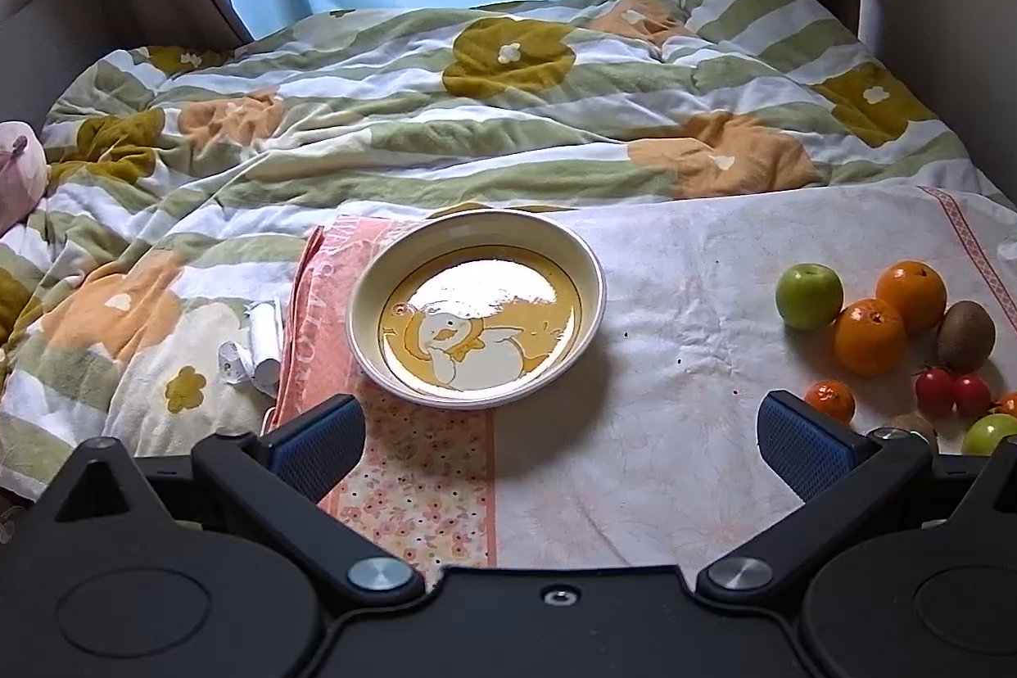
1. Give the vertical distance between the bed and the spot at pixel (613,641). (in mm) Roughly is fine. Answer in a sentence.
It's 300 mm up.
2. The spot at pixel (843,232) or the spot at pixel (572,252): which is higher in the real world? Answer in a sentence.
It's the spot at pixel (572,252).
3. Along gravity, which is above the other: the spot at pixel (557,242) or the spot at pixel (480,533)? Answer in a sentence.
It's the spot at pixel (557,242).
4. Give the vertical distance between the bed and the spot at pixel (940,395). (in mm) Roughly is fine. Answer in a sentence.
It's 18 mm up.
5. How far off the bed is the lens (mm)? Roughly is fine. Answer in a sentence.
The camera is at 366 mm.
